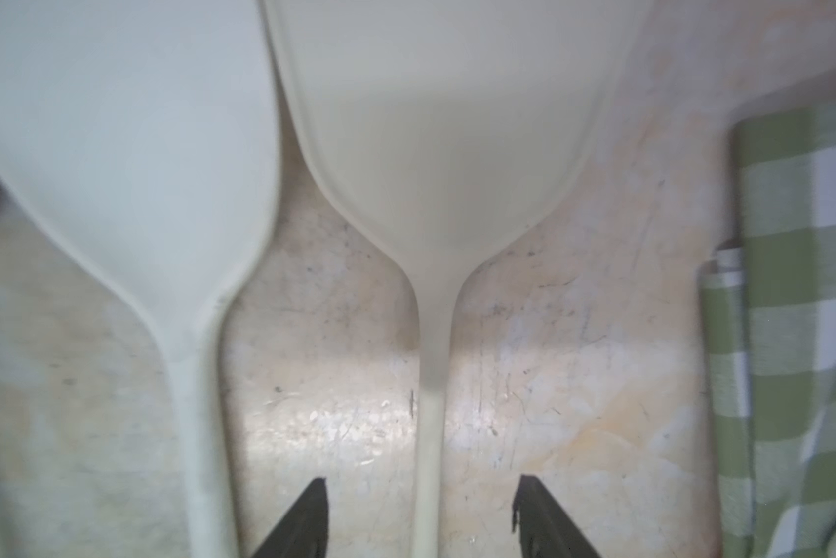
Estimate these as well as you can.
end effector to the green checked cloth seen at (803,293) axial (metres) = 0.046
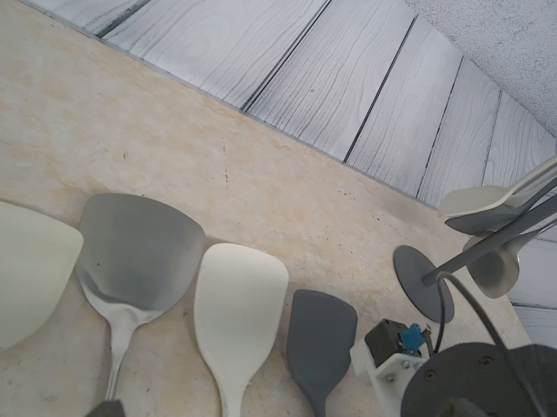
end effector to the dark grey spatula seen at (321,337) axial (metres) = 0.189
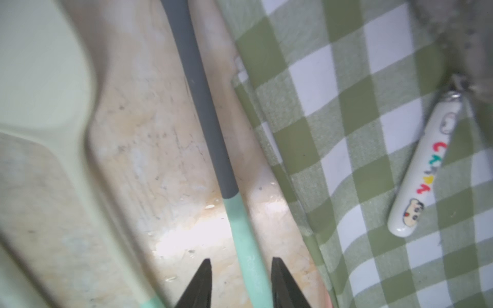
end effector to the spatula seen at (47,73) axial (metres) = 0.045
